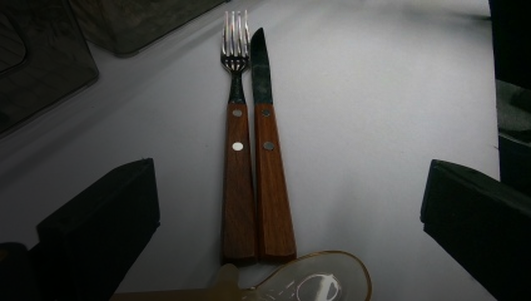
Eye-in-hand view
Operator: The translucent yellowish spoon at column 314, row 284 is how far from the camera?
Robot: About 12 cm
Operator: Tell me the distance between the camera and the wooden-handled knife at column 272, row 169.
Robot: About 14 cm
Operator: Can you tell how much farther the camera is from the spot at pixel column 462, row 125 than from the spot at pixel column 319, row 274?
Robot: About 8 cm
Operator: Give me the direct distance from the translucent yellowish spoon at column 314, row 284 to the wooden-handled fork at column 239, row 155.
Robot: About 7 cm
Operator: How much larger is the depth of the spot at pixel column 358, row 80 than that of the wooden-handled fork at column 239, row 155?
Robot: About 7 cm
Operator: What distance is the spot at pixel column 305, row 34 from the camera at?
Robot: About 26 cm
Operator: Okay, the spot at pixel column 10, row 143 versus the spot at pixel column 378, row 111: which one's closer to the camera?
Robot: The spot at pixel column 10, row 143
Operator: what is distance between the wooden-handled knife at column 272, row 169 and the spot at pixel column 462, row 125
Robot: About 16 cm
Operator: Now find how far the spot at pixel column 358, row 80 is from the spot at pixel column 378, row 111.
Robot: About 4 cm
